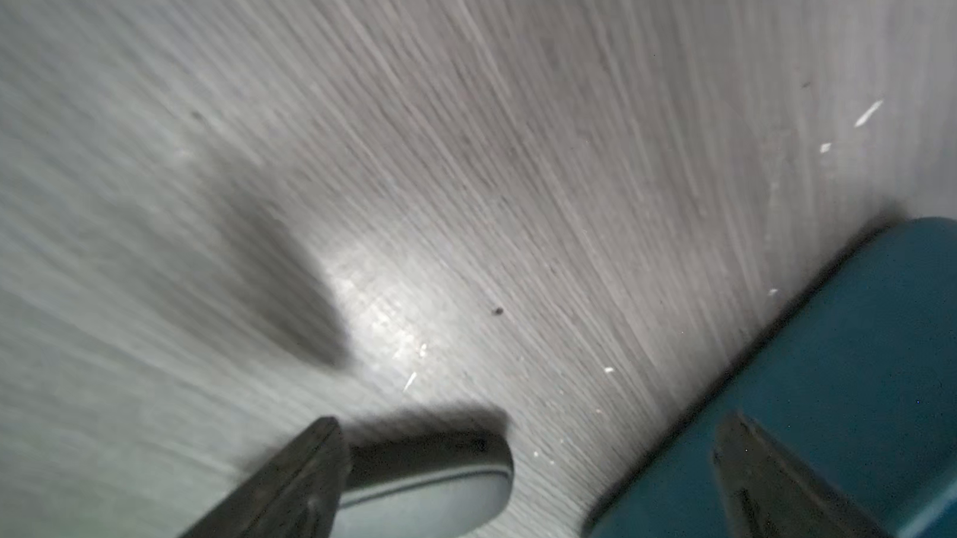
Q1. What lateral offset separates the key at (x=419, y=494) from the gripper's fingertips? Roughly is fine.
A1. 3 cm left

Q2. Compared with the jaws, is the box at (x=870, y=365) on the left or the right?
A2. right

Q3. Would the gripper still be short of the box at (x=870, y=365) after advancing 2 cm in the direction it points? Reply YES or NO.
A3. YES

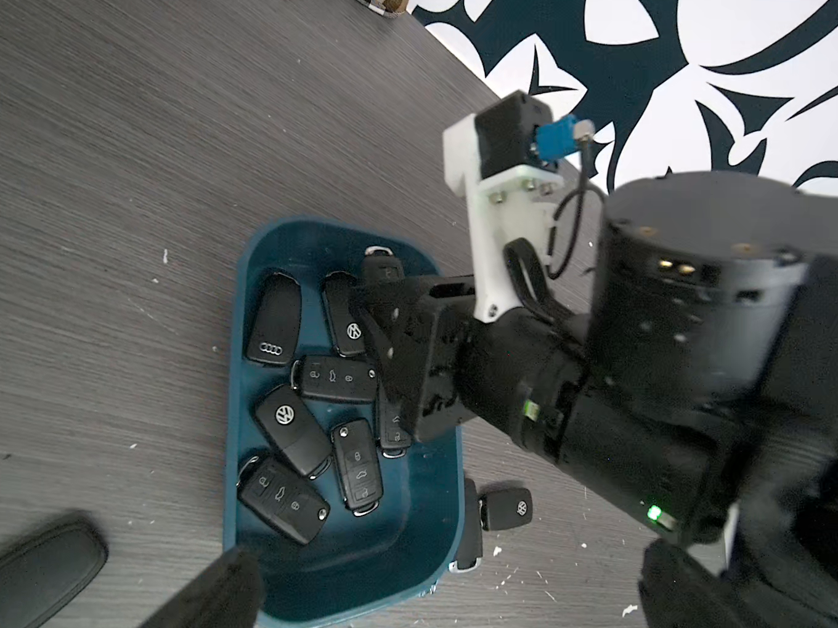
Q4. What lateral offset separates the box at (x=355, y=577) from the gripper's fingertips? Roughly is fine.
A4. 6 cm left

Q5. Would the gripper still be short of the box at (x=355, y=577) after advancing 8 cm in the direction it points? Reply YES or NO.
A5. YES

